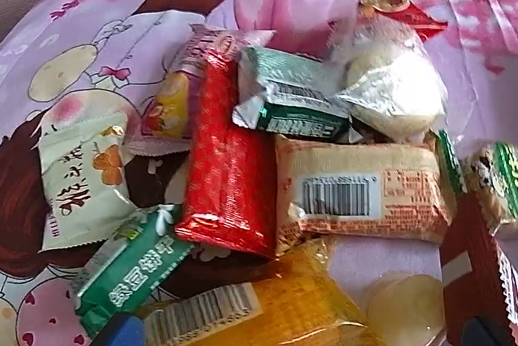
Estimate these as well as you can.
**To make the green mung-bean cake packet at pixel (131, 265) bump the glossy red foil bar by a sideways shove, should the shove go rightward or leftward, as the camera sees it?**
rightward

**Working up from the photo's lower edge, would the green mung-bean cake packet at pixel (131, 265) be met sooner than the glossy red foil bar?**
yes

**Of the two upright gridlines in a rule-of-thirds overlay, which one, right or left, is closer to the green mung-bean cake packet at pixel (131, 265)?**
left

